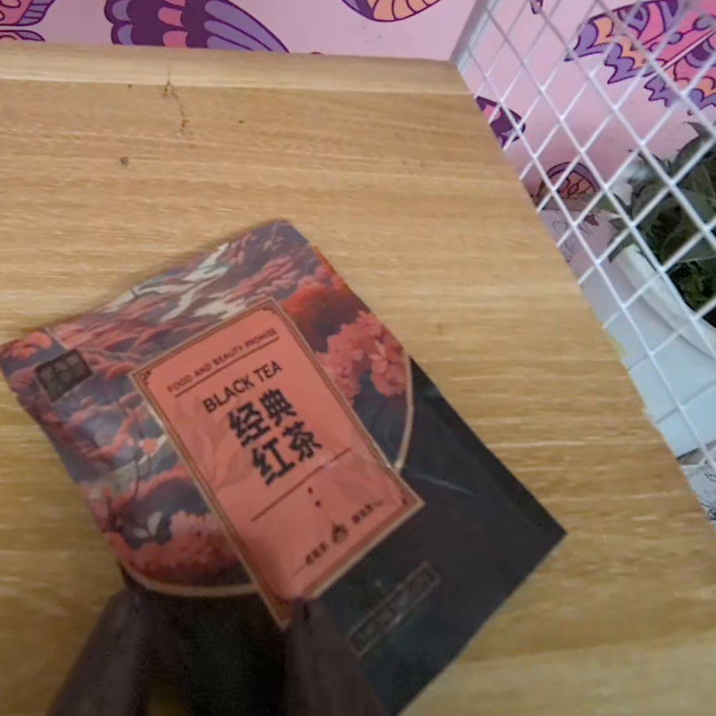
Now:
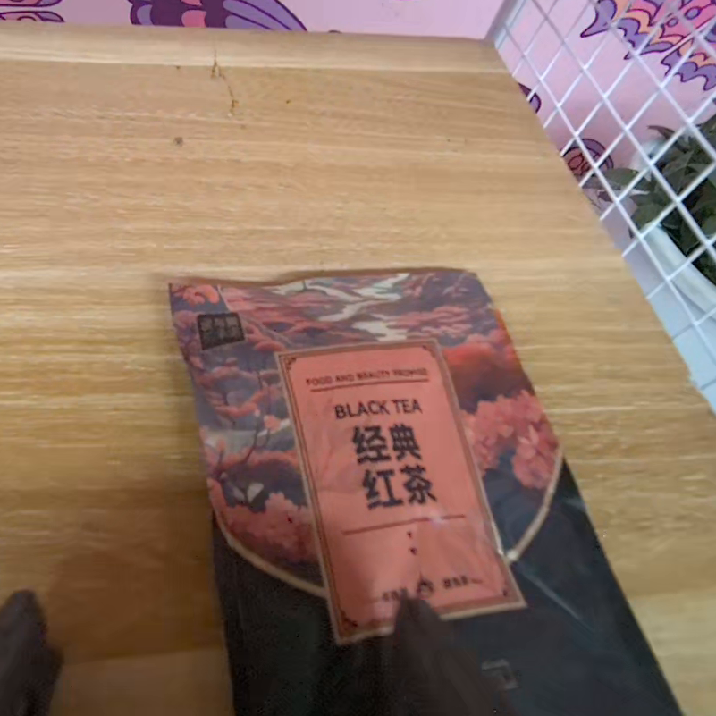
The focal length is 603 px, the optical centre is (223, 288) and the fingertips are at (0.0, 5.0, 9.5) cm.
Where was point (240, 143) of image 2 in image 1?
[188, 163]
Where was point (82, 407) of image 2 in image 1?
out of view
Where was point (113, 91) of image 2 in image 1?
[60, 109]
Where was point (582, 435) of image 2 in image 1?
[528, 472]
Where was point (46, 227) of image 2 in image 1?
out of view
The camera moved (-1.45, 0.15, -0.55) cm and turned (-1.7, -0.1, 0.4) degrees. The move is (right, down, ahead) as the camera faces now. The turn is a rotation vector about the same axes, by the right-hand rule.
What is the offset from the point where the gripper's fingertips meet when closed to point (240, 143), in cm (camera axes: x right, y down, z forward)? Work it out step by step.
In image 1: (188, 163)
Lens distortion: small
With the camera's turn undone = (188, 163) rotated by (1.7, 0.1, -0.4) degrees = (188, 144)
Parallax in x = 188 - 240 = -52 px
Pixels from centre = 188 - 223 = -35 px
Depth = (focal length · move right - pixels from centre · move ahead) / parallax = (603 · (-1.45) - (-35) · (-0.55)) / (-52) = (-874.35 - 19.25) / (-52) = -893.6 / (-52) = 17.2 cm
Right of the camera ≈ 0.5 cm
Down from the camera ≈ -3.9 cm
Offset = (right, down, depth) - fingertips = (0.5, -3.9, 17.2) - (0.0, 5.0, 9.5) = (0.5, -8.9, 7.7) cm
Between the fingers? no
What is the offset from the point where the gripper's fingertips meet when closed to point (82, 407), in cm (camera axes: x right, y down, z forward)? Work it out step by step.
In image 1: out of view, so can't triangulate
Depth ≈ 12.1 cm
Right of the camera ≈ -2.8 cm
Down from the camera ≈ 2.2 cm
Offset = (right, down, depth) - fingertips = (-2.8, 2.2, 12.1) - (0.0, 5.0, 9.5) = (-2.8, -2.8, 2.6) cm
Between the fingers? no
